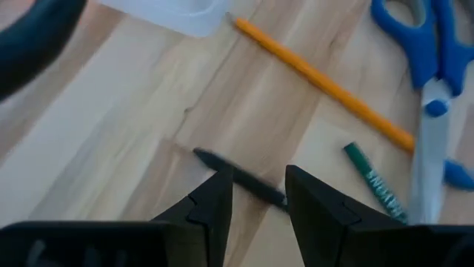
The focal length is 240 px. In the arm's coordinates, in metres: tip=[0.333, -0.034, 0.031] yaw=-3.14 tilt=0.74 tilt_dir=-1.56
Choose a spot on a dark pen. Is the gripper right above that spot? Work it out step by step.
Dark pen: at (241, 180)
Where the gripper would land: (256, 191)
Error right in the picture ≈ -0.009 m
Error up in the picture ≈ 0.007 m
Picture right, in the arm's axes = (cos(yaw), sin(yaw)) = (cos(-3.14), sin(-3.14)) = (-1.000, -0.002)
Picture up, in the arm's axes = (-sin(yaw), cos(yaw)) = (0.002, -1.000)
Move = error right × picture right + error up × picture up = -0.009 × (-1.000, -0.002) + 0.007 × (0.002, -1.000) = (0.009, -0.007) m
Goal = tip + move = (0.333, -0.034) + (0.009, -0.007) = (0.342, -0.041) m
Distance to move = √(0.009² + (-0.007)²) = 0.011 m
Lined up (within 0.02 m)? 0.011 < 0.02, so yes
